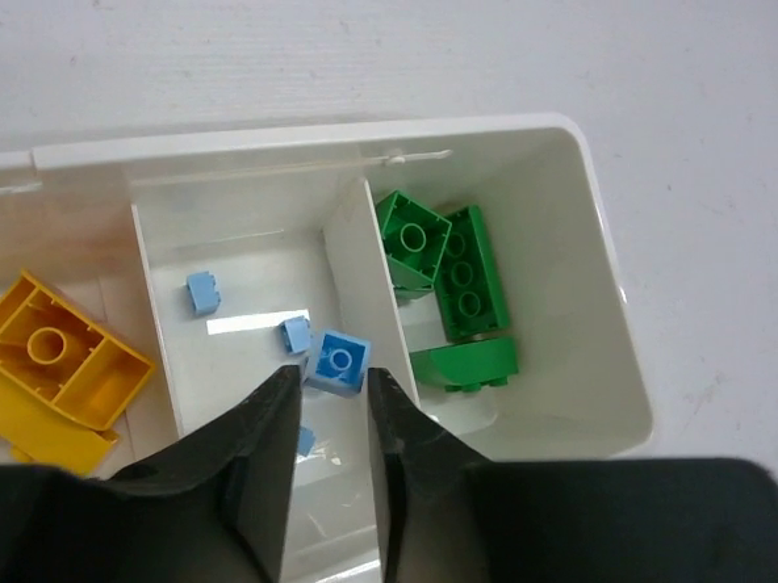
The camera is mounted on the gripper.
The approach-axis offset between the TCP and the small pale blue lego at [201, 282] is 0.073 metres.
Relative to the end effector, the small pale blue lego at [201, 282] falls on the left.
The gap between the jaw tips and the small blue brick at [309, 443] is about 0.093 metres.
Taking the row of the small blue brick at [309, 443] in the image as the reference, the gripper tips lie above it.
